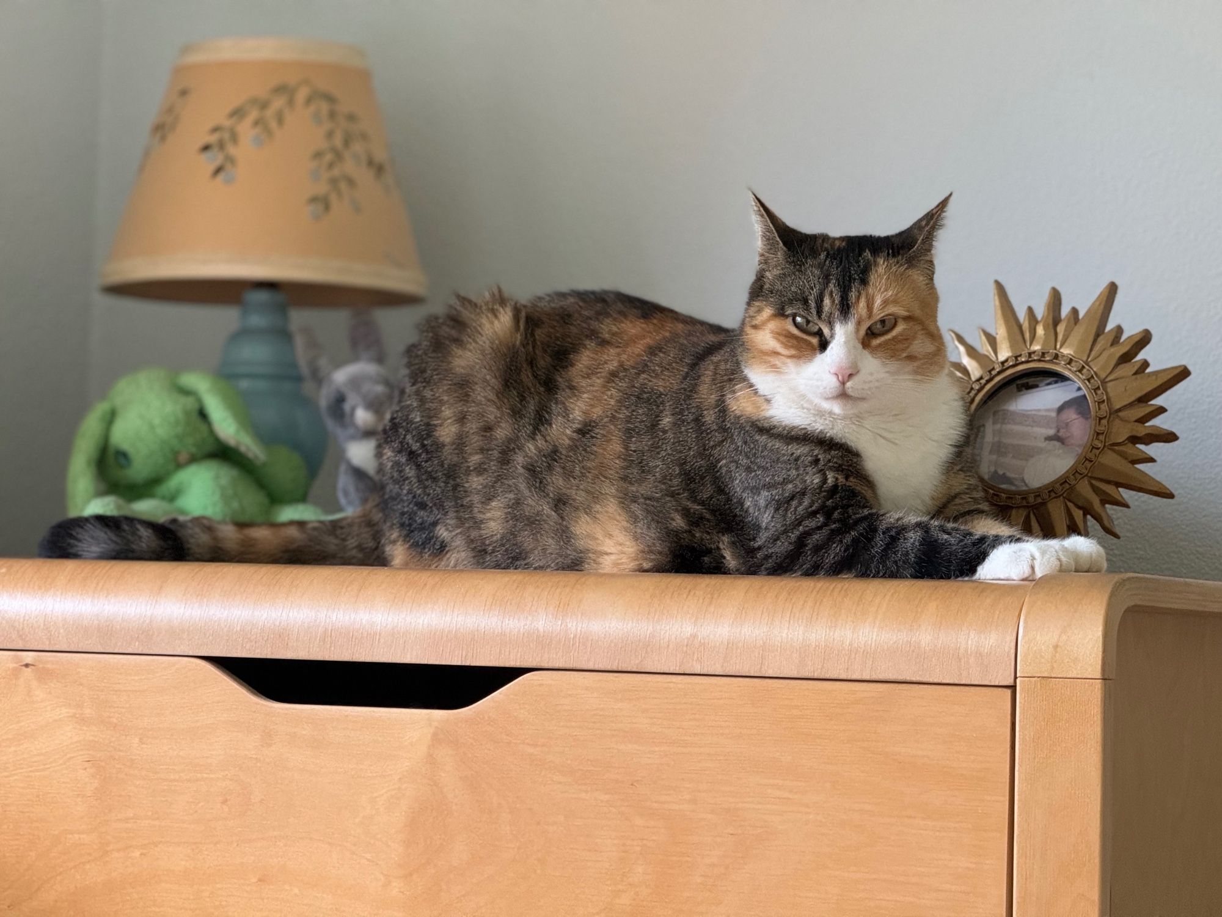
The Euclidean distance from the gray stuffed bunny @ (352, 402) to the drawer cutout handle @ (366, 681) measures 0.9 feet.
The Euclidean distance from the table lamp @ (266, 210) to the green stuffed animal @ (182, 455) measures 0.6 feet.
The Euclidean distance from the spot at (98, 154) to the spot at (124, 315) measures 0.4 feet.
The Euclidean distance from the spot at (1213, 186) to the spot at (266, 614) measures 2.0 feet.
The estimated depth of the table lamp @ (266, 210) from the camera is 4.4 feet.
Between the green stuffed animal @ (182, 455) and the drawer cutout handle @ (366, 681), the one that lies farther from the camera is the green stuffed animal.
The distance from the camera to the spot at (124, 315) is 5.1 feet.
